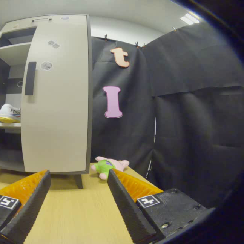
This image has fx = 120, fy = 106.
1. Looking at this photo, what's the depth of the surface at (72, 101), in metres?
0.419 metres.
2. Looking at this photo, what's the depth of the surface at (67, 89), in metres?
0.406 metres.
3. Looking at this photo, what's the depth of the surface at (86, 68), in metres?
0.434 metres.
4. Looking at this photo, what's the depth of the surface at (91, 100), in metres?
0.457 metres.
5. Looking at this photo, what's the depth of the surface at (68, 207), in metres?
0.309 metres.
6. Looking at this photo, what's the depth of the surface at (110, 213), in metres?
0.327 metres.
